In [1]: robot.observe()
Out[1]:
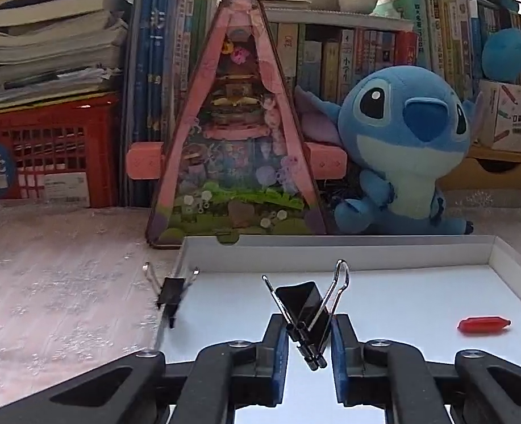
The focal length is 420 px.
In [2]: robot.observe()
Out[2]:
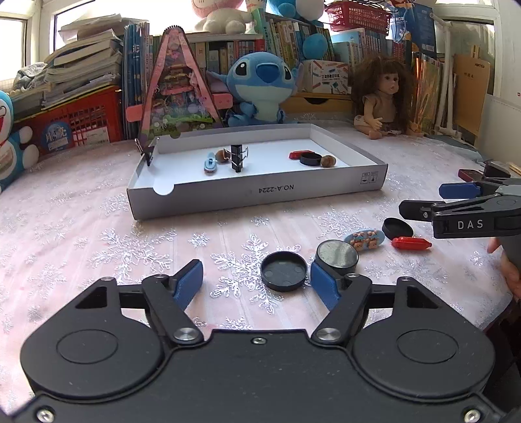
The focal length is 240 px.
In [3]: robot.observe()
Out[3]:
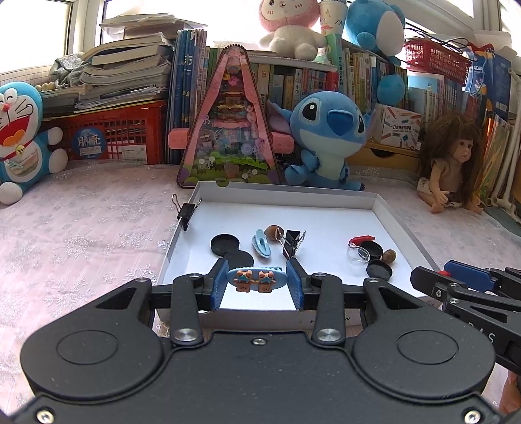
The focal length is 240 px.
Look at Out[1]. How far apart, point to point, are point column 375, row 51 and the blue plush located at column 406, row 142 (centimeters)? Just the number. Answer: 17.8
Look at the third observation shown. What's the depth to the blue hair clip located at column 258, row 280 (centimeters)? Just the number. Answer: 12.7
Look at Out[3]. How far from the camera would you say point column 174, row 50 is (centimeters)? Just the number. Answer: 39.4
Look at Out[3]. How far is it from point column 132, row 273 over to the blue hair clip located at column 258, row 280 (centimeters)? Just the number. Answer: 17.1
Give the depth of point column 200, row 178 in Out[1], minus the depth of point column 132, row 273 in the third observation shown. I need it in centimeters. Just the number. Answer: 18.5
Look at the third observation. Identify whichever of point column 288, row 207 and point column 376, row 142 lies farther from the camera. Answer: point column 376, row 142
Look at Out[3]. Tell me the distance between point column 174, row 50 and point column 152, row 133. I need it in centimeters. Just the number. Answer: 18.1
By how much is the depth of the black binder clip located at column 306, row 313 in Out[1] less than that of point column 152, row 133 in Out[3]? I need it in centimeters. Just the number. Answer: 30.2
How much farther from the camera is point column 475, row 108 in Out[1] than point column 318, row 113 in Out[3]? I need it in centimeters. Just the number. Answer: 8.8
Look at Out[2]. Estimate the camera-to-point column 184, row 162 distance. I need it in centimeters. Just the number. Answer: 36.0
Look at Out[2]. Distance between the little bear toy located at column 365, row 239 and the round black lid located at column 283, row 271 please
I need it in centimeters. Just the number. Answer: 7.6
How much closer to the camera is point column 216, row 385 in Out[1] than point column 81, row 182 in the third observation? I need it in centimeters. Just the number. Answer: 30.6
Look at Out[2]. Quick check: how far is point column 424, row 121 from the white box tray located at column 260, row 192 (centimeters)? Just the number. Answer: 77.0
